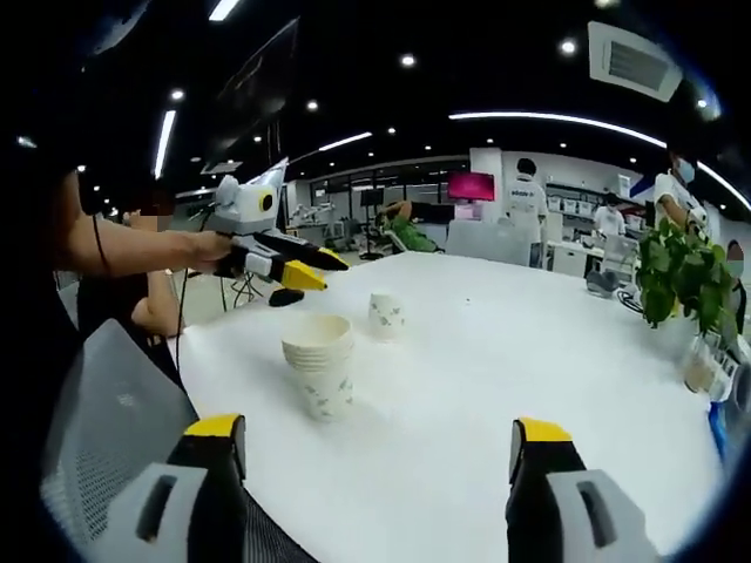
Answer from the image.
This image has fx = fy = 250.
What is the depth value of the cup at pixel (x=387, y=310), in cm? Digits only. 41.7
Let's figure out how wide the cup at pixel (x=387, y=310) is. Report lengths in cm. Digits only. 6.2
